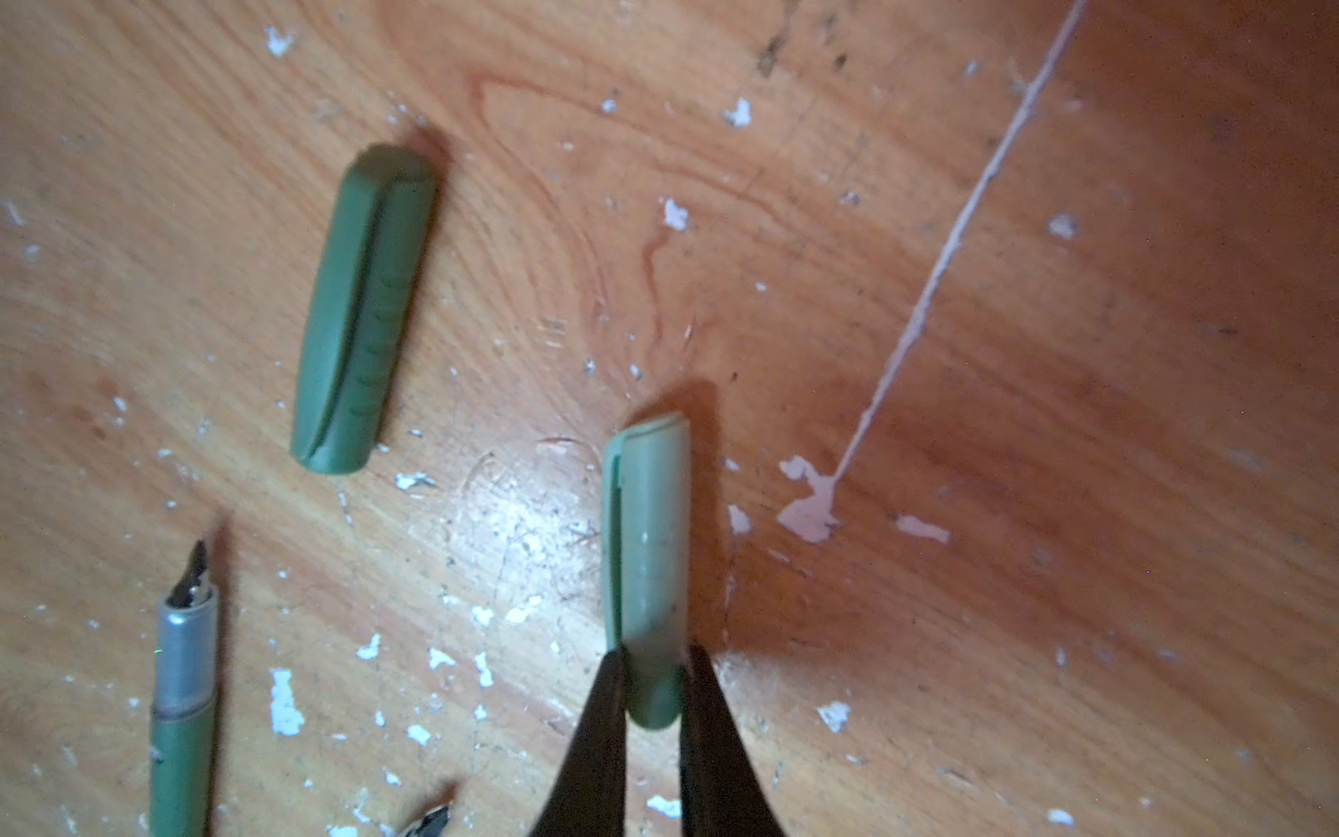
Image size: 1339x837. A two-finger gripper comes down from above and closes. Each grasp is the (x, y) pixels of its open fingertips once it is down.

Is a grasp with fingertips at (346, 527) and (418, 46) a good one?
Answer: Yes

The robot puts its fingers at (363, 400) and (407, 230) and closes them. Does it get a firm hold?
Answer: No

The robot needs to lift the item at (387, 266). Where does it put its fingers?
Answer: [[307, 288], [463, 350]]

